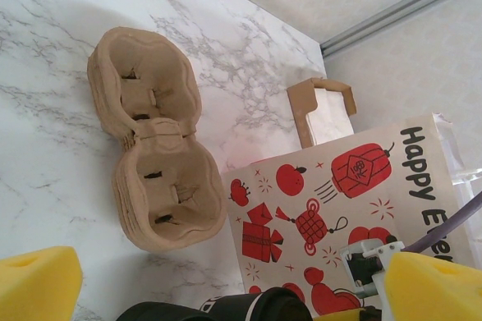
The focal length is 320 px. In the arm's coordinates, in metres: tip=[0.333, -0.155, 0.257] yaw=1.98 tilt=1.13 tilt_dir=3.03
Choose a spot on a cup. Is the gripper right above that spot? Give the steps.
Cup: pixel (252, 319)
Going straight down, the gripper lands at: (13, 280)
Offset right in the image ≈ 0.169 m
Offset up in the image ≈ -0.028 m
Image right, in the arm's axes = (cos(yaw), sin(yaw)) = (cos(1.98), sin(1.98)) = (-0.398, 0.917)
Image up, in the arm's axes = (-sin(yaw), cos(yaw)) = (-0.917, -0.398)
Move = offset right * image right + offset up * image up = 0.169 * (-0.398, 0.917) + (-0.028) * (-0.917, -0.398) = (-0.042, 0.166) m
Target = tip + move = (0.333, -0.155) + (-0.042, 0.166) = (0.291, 0.011) m
Distance to move = sqrt((-0.042)^2 + 0.166^2) = 0.171 m
Lined up (within 0.02 m)? 0.171 >= 0.02, so no
